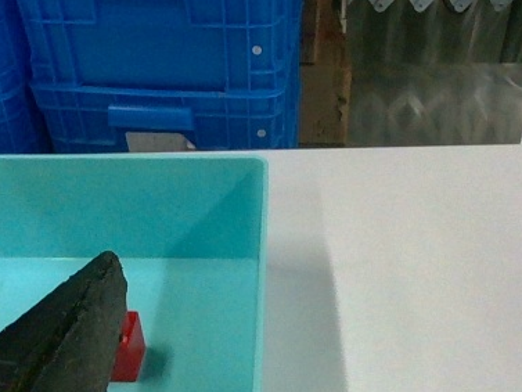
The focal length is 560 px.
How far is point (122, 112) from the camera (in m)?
0.669
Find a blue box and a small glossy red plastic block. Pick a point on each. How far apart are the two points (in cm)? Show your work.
Blue box: at (150, 20), depth ~ 61.7 cm
Small glossy red plastic block: at (132, 345), depth ~ 35.3 cm
Gap across the image ~ 29.1 cm
Depth gap = 61.7 - 35.3 = 26.4 cm
Total distance = sqrt(gap across the image**2 + depth gap**2) = sqrt(29.1**2 + 26.4**2) = 39.3 cm
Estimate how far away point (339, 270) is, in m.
0.467
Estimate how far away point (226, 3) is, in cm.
60.0
